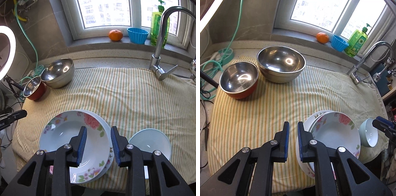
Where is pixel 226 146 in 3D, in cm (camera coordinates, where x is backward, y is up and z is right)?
(-15.2, -12.0, -17.6)

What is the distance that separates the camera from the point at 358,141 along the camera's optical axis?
212mm

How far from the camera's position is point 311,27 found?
44.0 centimetres

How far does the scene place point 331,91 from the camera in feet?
1.10

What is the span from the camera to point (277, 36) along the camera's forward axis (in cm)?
37.6

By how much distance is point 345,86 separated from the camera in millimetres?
394

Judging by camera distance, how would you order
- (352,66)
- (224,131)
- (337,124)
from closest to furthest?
(224,131), (337,124), (352,66)

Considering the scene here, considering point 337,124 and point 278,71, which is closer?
point 278,71

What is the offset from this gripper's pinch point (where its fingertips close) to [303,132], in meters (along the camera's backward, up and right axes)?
(0.033, 0.001, 0.012)

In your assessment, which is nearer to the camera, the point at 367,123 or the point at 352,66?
the point at 367,123

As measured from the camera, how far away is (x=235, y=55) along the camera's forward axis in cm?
34.0

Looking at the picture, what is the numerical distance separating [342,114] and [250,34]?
1.688ft

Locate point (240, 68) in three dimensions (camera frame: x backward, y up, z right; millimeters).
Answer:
(-225, 87, -166)

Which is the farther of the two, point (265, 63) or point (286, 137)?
point (265, 63)

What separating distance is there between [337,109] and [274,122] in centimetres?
21.9

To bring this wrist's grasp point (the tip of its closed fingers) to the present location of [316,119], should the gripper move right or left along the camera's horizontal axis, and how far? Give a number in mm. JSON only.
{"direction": "right", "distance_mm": 51}

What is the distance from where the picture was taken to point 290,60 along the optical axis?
29.7 centimetres

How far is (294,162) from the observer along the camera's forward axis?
0.19 meters

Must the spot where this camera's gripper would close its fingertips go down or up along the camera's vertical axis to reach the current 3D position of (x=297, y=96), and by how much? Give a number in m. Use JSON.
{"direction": "up", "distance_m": 0.044}

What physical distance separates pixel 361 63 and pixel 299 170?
20.35 inches

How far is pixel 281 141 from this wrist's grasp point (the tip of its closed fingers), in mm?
50

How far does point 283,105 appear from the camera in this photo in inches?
9.96

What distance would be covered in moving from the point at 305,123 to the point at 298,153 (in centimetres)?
7.6

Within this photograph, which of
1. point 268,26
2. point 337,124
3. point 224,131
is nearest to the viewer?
point 224,131

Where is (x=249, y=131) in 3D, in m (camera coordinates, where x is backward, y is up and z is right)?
(-0.195, -0.082, -0.117)

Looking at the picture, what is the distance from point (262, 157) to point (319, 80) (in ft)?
1.10

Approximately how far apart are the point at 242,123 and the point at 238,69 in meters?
0.15
